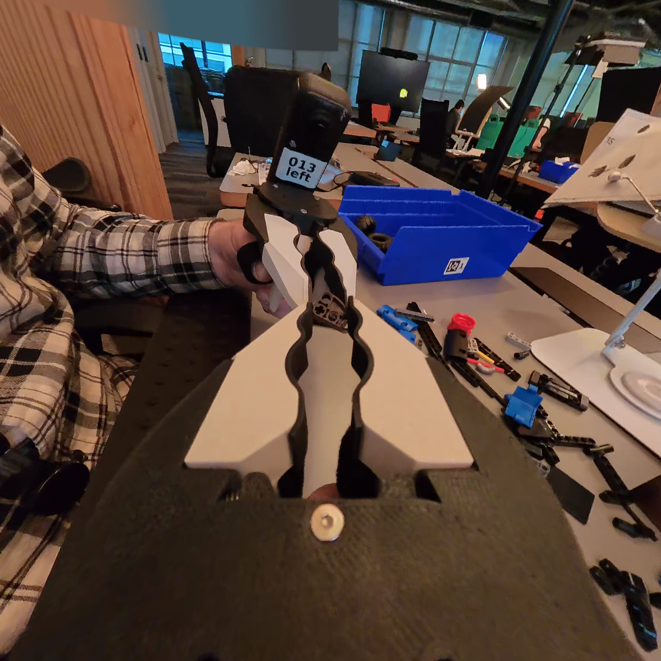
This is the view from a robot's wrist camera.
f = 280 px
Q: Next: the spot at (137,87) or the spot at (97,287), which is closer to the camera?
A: spot at (97,287)
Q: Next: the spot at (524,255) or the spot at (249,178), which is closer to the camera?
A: spot at (524,255)
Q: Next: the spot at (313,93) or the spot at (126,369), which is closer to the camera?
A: spot at (313,93)
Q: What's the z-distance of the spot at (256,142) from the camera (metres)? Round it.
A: 1.03
